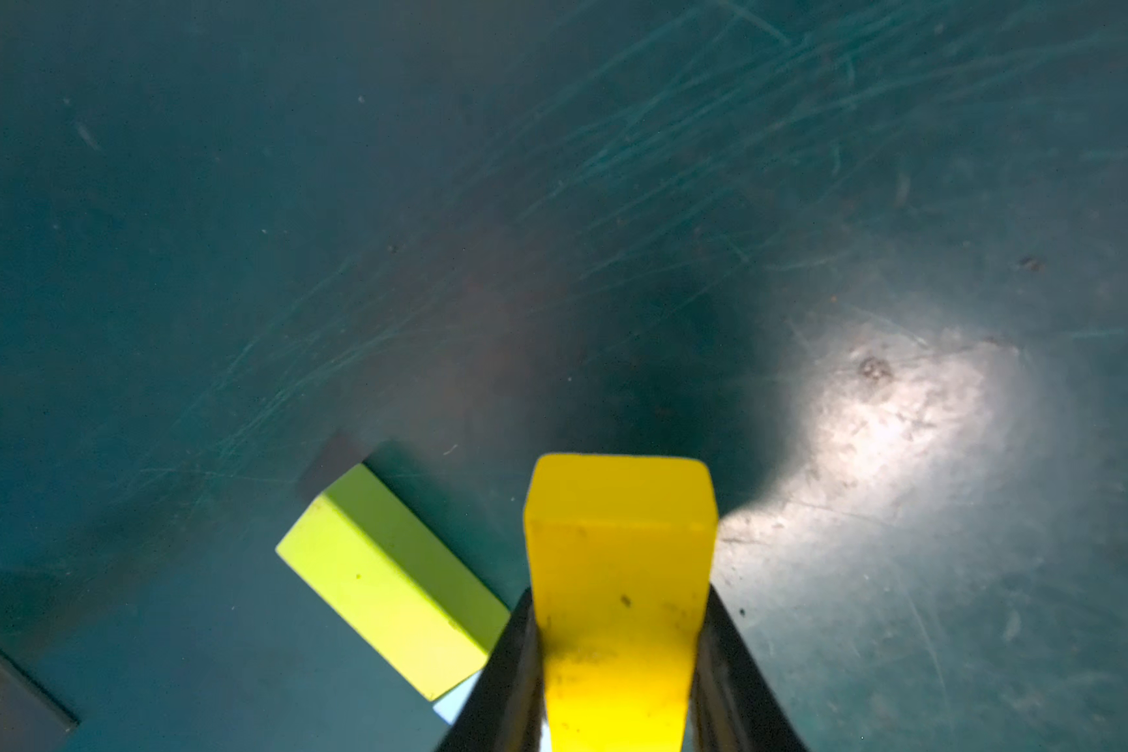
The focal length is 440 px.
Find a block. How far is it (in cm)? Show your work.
Pixel: (358, 547)
Edge pixels: (353, 628), (439, 541)
Span in pixels = √((439 − 353)² + (628 − 541)²) = 122 px
Physical span ≈ 3.2 cm
Distance = focal length × physical span / span in pixels = 440 × 3.2 / 122 = 11.5 cm
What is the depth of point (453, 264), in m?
0.101
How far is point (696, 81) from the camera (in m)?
0.080
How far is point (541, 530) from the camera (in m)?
0.070
